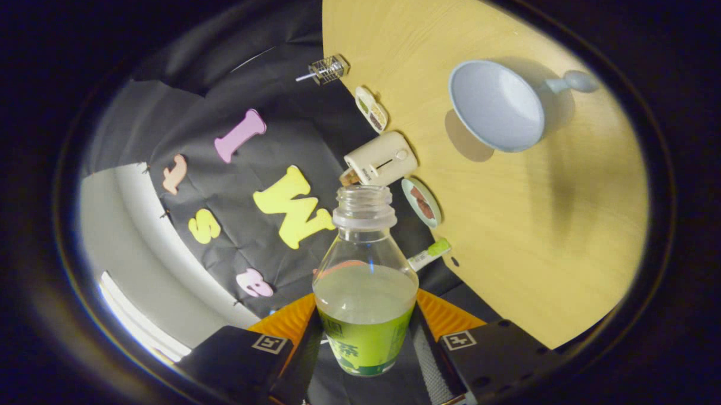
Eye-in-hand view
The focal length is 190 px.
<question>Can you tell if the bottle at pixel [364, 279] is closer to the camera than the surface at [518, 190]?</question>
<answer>Yes.</answer>
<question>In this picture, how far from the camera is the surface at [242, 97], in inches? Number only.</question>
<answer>25.4</answer>
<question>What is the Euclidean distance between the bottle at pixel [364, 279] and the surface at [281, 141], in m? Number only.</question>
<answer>0.795</answer>
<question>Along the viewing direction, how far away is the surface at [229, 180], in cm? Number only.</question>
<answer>76.5</answer>
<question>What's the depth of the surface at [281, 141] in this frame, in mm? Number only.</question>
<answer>723</answer>
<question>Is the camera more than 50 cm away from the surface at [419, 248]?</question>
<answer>Yes.</answer>
